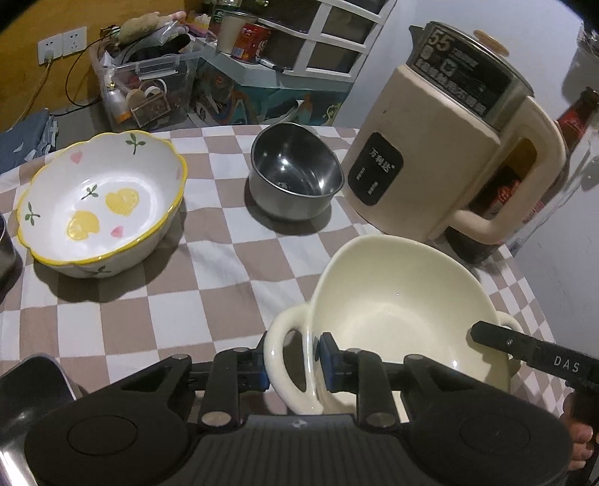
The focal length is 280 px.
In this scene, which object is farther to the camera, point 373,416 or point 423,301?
point 423,301

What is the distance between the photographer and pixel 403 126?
0.653 feet

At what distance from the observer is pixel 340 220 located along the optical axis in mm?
257

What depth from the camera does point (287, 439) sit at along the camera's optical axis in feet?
0.177

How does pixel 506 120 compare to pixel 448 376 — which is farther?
pixel 506 120

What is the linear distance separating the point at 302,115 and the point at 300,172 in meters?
0.431

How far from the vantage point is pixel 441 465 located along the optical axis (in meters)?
0.040

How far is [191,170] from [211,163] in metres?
0.023

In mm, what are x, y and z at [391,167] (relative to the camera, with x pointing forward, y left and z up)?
(224, -82, 93)

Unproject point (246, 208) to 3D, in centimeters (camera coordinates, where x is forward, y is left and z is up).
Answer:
(23.5, 4.5, 5.6)

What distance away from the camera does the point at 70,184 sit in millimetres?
175

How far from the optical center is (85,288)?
157 millimetres

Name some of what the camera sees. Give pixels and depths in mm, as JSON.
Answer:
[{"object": "small steel bowl", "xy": [295, 175], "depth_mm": 271}, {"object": "beige electric kettle", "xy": [445, 149], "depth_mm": 188}, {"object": "cream two-handled bowl", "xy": [404, 299], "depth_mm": 206}, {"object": "checked counter", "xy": [157, 299], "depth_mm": 171}]

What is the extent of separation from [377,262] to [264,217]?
0.103 meters

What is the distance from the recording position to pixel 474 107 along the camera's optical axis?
15.4 cm

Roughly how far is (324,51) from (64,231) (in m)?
0.571

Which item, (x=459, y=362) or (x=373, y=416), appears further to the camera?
(x=459, y=362)

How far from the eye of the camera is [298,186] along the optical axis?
263 mm
